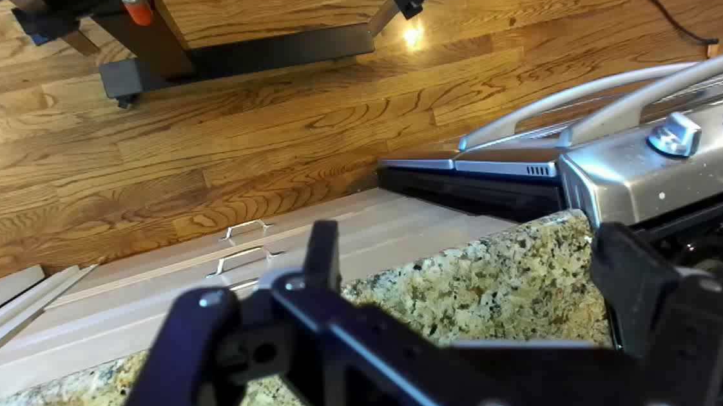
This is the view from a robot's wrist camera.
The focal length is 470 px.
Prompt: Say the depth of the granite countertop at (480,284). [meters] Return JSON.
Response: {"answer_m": 0.488}

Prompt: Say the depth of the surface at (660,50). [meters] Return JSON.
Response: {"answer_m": 1.638}

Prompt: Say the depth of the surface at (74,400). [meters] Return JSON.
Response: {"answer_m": 0.412}

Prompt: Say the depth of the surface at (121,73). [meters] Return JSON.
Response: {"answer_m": 1.137}

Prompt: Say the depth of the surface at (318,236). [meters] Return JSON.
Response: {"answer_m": 0.147}

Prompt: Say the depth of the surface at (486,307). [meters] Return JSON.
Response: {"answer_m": 0.492}

